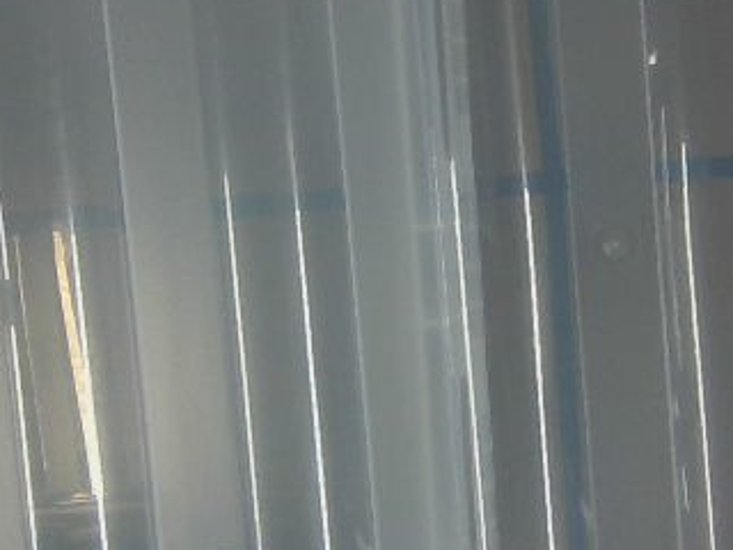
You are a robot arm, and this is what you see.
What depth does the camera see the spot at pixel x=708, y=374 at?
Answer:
18.5 inches
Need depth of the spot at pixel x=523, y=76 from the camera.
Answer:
18.0 inches
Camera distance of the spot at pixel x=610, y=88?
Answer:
17.9 inches
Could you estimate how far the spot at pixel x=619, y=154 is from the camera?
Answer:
18.1 inches
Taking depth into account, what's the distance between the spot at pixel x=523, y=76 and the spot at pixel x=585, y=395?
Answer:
5.7 inches
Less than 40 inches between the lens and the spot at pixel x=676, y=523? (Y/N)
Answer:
Y
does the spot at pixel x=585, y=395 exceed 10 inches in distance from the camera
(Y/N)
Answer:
Y
